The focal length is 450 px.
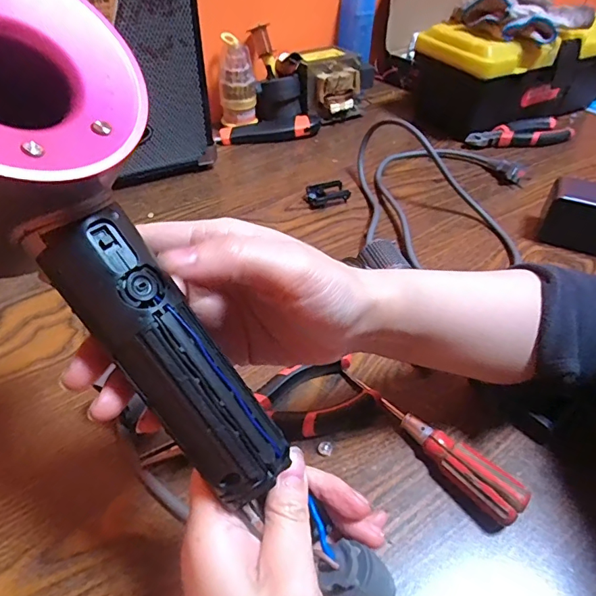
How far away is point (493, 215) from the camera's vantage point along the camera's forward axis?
51.3 centimetres

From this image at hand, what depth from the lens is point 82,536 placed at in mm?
260

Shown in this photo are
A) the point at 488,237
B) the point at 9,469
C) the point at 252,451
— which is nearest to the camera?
the point at 252,451

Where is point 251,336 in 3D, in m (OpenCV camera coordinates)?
(-0.022, 0.018, 0.216)

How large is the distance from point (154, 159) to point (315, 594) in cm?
47.8

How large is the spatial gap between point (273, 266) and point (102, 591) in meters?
0.205

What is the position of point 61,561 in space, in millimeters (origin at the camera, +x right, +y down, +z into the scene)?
(-131, 146, 251)

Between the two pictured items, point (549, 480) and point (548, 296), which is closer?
point (548, 296)

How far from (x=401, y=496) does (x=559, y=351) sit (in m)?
0.128

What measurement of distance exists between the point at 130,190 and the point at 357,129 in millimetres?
335

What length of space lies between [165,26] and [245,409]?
42.2 centimetres

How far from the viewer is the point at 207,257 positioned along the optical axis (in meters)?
0.165

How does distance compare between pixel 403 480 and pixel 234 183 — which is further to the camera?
pixel 234 183

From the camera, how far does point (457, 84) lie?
601mm

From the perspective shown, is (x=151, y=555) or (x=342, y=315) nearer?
(x=342, y=315)

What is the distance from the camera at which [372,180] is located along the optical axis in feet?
1.809

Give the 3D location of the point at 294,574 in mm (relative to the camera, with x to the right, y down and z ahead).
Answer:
(-1, 101, 165)

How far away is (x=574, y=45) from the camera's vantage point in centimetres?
58.3

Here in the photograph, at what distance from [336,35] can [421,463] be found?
2.315 feet

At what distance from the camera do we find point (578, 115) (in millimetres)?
685

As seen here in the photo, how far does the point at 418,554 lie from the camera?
0.857 feet

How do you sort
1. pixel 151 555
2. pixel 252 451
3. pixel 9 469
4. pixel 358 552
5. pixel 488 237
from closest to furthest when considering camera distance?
pixel 252 451 → pixel 358 552 → pixel 151 555 → pixel 9 469 → pixel 488 237

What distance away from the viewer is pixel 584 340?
26.5 centimetres
